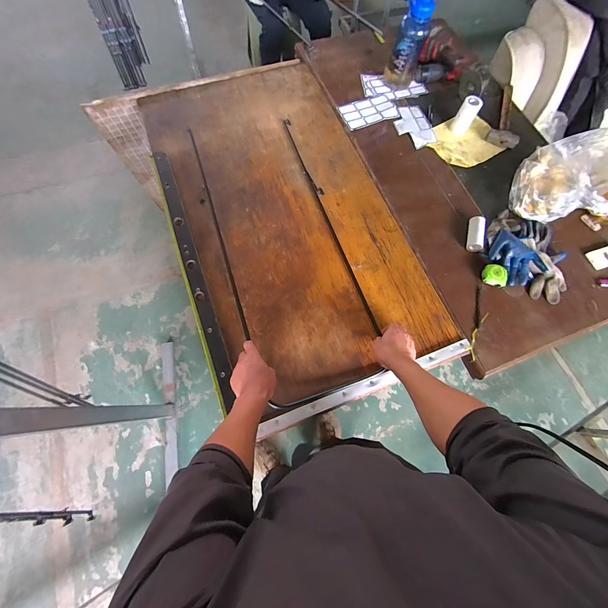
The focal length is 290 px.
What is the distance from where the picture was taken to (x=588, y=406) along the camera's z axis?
1.465 meters

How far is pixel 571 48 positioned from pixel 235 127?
48.59 inches

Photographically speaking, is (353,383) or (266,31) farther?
(266,31)

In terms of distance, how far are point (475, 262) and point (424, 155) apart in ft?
1.386

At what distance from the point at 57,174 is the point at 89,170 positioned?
0.621 feet

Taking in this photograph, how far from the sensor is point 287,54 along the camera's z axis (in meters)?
1.618

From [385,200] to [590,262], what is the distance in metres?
0.640

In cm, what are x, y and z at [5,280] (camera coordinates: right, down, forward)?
(-162.7, -12.7, 155.4)

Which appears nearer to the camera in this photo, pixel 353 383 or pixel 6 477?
pixel 353 383

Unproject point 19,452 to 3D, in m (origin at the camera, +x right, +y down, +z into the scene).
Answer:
(-1.280, 0.666, 1.284)

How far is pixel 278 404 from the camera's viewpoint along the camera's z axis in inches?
26.36

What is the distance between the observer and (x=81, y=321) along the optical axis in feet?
4.839

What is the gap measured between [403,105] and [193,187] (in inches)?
31.89

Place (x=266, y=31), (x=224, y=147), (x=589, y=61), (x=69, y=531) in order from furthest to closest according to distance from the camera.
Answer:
1. (x=266, y=31)
2. (x=69, y=531)
3. (x=589, y=61)
4. (x=224, y=147)

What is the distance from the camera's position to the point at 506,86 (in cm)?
109.0

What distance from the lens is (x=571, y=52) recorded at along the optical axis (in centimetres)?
103.2

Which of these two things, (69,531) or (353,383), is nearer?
(353,383)

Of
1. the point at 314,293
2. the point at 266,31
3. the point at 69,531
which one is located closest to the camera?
the point at 314,293

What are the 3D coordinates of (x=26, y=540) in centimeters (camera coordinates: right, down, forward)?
(-116.5, 99.4, 119.8)

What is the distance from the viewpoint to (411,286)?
31.47 inches

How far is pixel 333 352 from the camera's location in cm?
73.9

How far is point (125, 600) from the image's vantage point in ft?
0.822

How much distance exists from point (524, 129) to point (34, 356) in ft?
7.608
